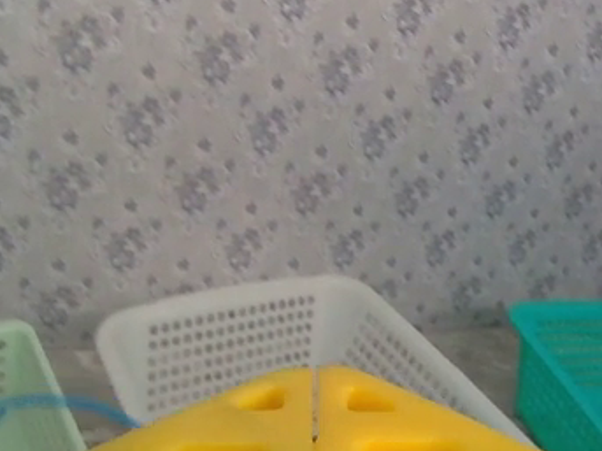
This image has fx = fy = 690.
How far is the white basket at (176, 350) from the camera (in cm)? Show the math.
Actual span: about 28.9 cm
Edge pixels: (96, 341), (449, 359)
Span in the image = sqrt((449 - 96)^2 + (359 - 341)^2) = 353 px
Depth = focal length * actual span / span in the image = 690 * 28.9 / 353 = 56.5 cm
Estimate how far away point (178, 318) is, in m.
0.569
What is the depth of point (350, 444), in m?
0.069
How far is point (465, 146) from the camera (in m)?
0.728
